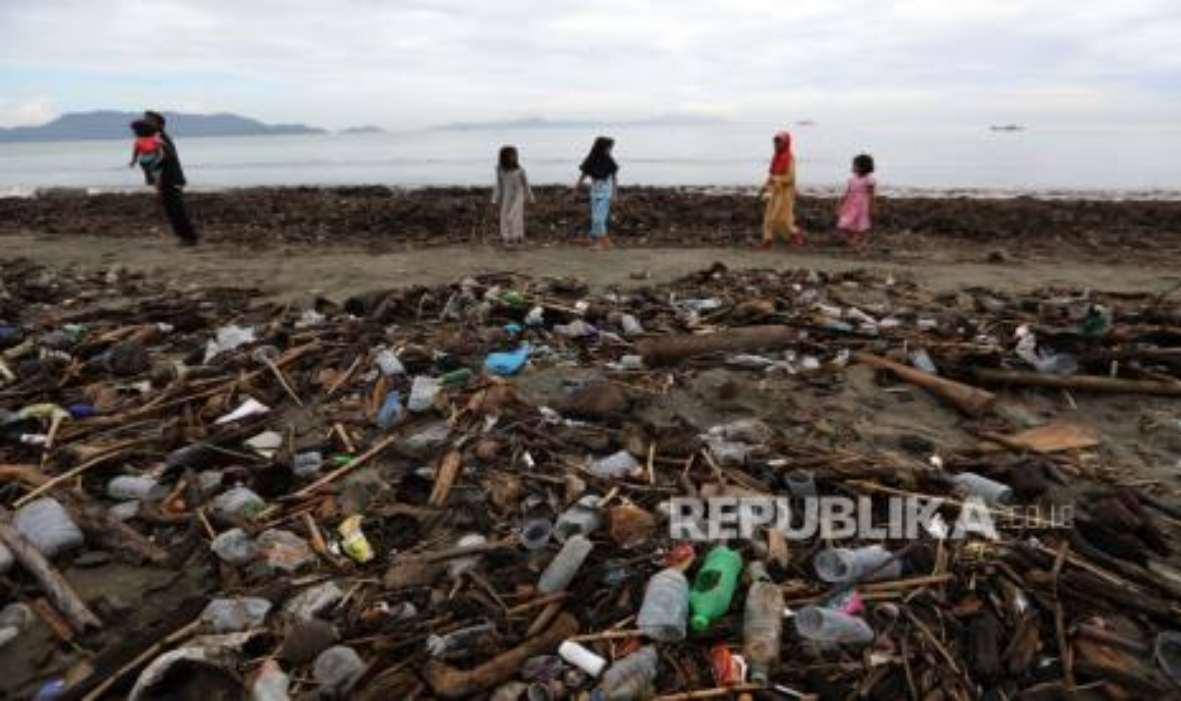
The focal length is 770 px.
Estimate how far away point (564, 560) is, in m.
3.05
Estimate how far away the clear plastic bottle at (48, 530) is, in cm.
337.8
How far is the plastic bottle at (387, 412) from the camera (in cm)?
447.7
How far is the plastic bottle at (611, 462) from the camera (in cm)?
388.1
